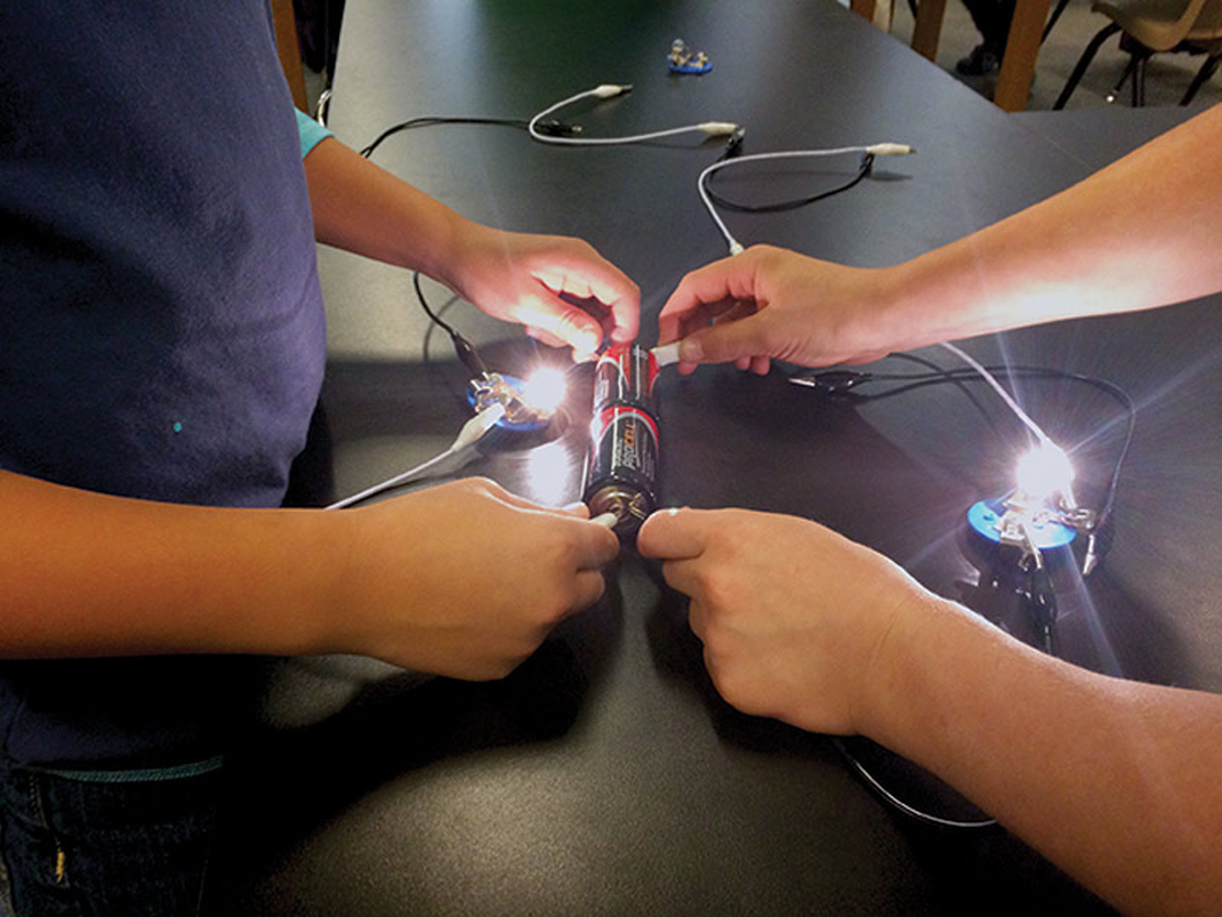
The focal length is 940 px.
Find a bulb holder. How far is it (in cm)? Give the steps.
Position in the image: (1019, 524)
Edge pixels: (967, 514), (1076, 537)
Span in the image = sqrt((1076 - 967)**2 + (537 - 514)**2) = 111 px
True span ~ 5.8 cm
Depth = focal length * true span / span in the image = 940 * 5.8 / 111 = 49.1 cm
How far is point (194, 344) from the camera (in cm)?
47.3
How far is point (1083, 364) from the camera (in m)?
0.627
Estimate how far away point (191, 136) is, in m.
0.474
